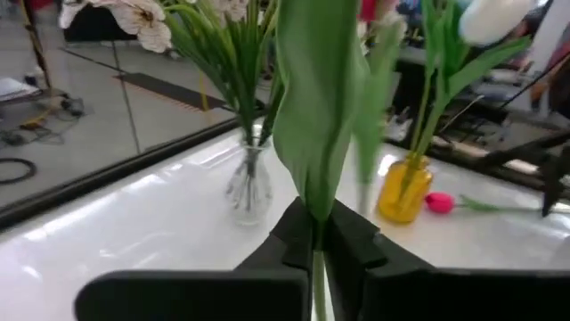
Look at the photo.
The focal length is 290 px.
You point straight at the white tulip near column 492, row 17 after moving 14.0 cm to the right and 8.4 cm up.
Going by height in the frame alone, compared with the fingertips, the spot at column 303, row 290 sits lower.
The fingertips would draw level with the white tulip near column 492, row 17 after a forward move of 13.7 cm.
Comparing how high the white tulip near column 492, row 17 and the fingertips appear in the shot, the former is higher.
